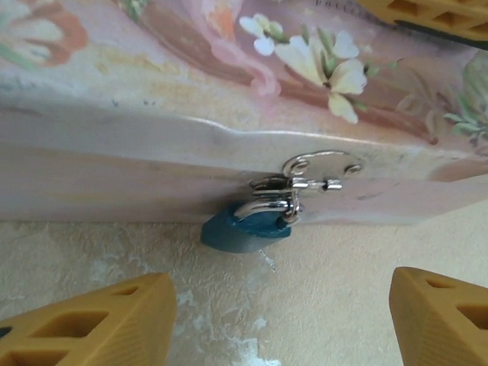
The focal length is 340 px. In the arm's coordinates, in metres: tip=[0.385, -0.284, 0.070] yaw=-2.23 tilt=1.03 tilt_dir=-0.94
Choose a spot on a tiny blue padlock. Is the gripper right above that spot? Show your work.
Tiny blue padlock: pixel (238, 229)
Going straight down, the gripper lands at: (223, 303)
Offset right in the image: about -0.008 m, ignoring height (the point only appears right of the landing spot because of the viewpoint)
Offset up in the image: about 0.018 m
Image right, in the arm's axes = (cos(yaw), sin(yaw)) = (cos(-2.23), sin(-2.23)) = (-0.612, -0.790)
Image up, in the arm's axes = (-sin(yaw), cos(yaw)) = (0.790, -0.612)
Move = offset right * image right + offset up * image up = -0.008 * (-0.612, -0.790) + 0.018 * (0.790, -0.612) = (0.019, -0.005) m
New position = tip + move = (0.385, -0.284) + (0.019, -0.005) = (0.404, -0.289) m
Distance to move = sqrt(0.019^2 + (-0.005)^2) = 0.01965 m
Lined up (within 0.02 m)? 0.01965 < 0.02, so yes
